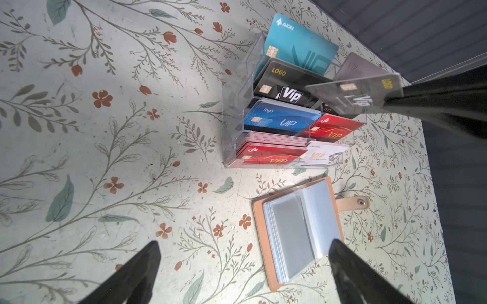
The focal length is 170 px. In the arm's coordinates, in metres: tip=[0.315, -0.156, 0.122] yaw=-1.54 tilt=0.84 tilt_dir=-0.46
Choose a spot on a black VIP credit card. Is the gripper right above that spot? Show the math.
Black VIP credit card: at (283, 81)
Where the gripper would land: (195, 225)
Offset right in the image ~ 0.061 m
Offset up in the image ~ 0.135 m
Image right, in the arm's axes = (cos(yaw), sin(yaw)) = (cos(-1.54), sin(-1.54)) = (0.031, -1.000)
Image up, in the arm's axes = (-sin(yaw), cos(yaw)) = (1.000, 0.031)
Move = offset right * image right + offset up * image up = 0.061 * (0.031, -1.000) + 0.135 * (1.000, 0.031) = (0.137, -0.057) m
Goal = tip + move = (0.315, -0.156) + (0.137, -0.057) = (0.452, -0.213) m
Distance to move = sqrt(0.137**2 + (-0.057)**2) = 0.148 m
Lined up (within 0.02 m)? 0.148 >= 0.02, so no
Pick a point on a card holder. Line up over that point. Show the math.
Card holder: at (296, 217)
Where the gripper would land: (195, 225)
Offset right in the image ~ 0.137 m
Offset up in the image ~ 0.002 m
Image right, in the arm's axes = (cos(yaw), sin(yaw)) = (cos(-1.54), sin(-1.54)) = (0.031, -1.000)
Image up, in the arm's axes = (-sin(yaw), cos(yaw)) = (1.000, 0.031)
Move = offset right * image right + offset up * image up = 0.137 * (0.031, -1.000) + 0.002 * (1.000, 0.031) = (0.006, -0.137) m
Goal = tip + move = (0.315, -0.156) + (0.006, -0.137) = (0.321, -0.293) m
Distance to move = sqrt(0.006**2 + (-0.137)**2) = 0.137 m
Already lined up (within 0.02 m)? 0.137 >= 0.02, so no
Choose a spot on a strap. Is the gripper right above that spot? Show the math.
Strap: at (354, 203)
Where the gripper would land: (195, 225)
Offset right in the image ~ 0.260 m
Offset up in the image ~ 0.019 m
Image right, in the arm's axes = (cos(yaw), sin(yaw)) = (cos(-1.54), sin(-1.54)) = (0.031, -1.000)
Image up, in the arm's axes = (-sin(yaw), cos(yaw)) = (1.000, 0.031)
Move = offset right * image right + offset up * image up = 0.260 * (0.031, -1.000) + 0.019 * (1.000, 0.031) = (0.027, -0.259) m
Goal = tip + move = (0.315, -0.156) + (0.027, -0.259) = (0.342, -0.415) m
Distance to move = sqrt(0.027**2 + (-0.259)**2) = 0.260 m
Lined up (within 0.02 m)? 0.260 >= 0.02, so no
